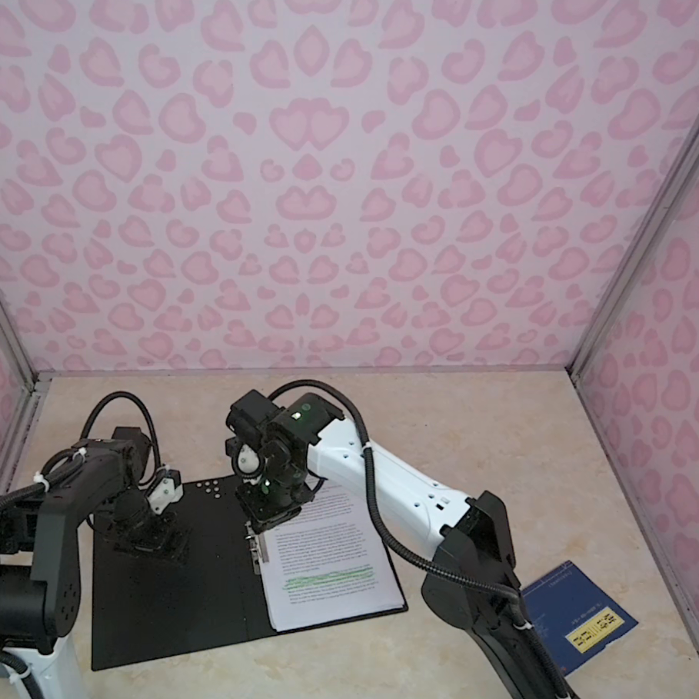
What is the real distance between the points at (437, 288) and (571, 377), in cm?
39.1
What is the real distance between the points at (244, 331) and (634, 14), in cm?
77.5
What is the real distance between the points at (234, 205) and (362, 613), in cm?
70.2
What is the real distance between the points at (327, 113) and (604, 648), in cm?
89.9
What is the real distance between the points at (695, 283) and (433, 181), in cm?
46.0
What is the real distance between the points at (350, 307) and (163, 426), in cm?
44.0
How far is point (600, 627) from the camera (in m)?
0.87
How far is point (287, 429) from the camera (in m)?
0.66
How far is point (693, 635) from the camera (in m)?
0.92
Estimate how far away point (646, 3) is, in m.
0.77
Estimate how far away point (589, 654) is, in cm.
83.9
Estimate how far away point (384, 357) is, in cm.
125.0
